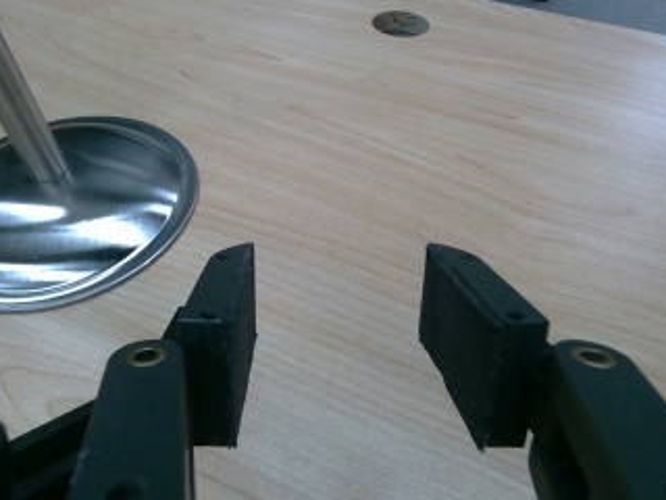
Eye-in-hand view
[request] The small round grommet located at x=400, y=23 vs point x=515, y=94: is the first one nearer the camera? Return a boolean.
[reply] false
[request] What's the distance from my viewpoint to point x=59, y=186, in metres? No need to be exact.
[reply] roughly 0.23 m
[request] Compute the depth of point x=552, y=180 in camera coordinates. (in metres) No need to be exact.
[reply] roughly 0.27 m
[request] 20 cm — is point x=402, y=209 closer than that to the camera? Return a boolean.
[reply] false
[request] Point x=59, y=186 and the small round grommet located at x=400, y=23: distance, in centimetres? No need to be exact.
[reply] roughly 31 cm
